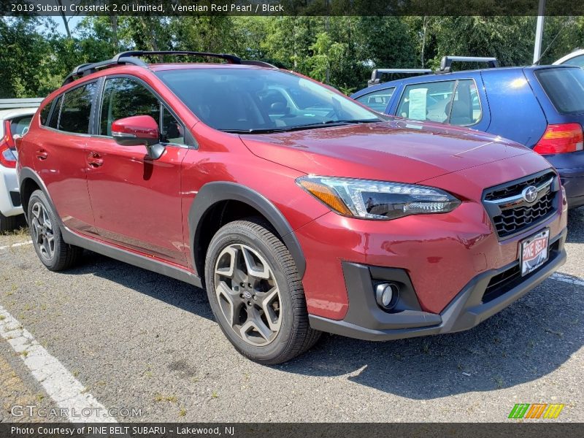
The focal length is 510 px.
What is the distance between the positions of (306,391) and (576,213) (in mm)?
4455

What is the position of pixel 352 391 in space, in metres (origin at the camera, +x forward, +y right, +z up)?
(2.59, 0.30, -0.87)

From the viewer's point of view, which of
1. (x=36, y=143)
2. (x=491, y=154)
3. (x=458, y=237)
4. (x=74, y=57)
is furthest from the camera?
(x=74, y=57)

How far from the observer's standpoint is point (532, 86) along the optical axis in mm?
4656

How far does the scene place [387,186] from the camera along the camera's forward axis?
2363 mm

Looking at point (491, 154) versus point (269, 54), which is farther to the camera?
point (269, 54)

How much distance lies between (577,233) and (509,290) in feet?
9.74

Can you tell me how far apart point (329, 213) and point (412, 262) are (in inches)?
17.0

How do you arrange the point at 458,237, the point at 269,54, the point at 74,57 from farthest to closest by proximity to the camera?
the point at 269,54
the point at 74,57
the point at 458,237

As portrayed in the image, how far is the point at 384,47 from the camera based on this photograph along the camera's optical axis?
120 ft

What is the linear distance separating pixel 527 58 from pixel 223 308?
136 feet

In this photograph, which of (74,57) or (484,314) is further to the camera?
(74,57)

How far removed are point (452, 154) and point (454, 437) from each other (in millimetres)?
1354

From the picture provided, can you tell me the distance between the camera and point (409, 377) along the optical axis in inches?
106

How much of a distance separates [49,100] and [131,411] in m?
3.37

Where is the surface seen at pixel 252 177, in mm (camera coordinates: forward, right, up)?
(2654, -205, 213)

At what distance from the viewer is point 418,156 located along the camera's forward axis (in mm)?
2568

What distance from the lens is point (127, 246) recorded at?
366 cm

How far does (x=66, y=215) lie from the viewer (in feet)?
14.1

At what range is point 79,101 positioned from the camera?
4.25 metres

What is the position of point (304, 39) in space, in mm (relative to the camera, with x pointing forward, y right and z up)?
(34875, 866, 12148)

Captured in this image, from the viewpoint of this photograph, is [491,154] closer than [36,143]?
Yes

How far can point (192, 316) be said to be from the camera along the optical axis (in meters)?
3.61
